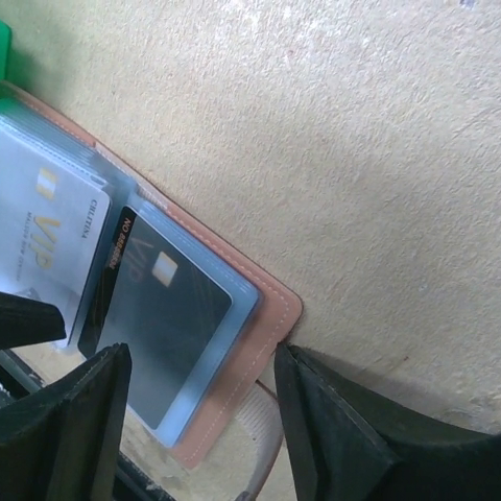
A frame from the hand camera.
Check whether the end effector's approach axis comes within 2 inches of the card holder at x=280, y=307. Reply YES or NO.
YES.
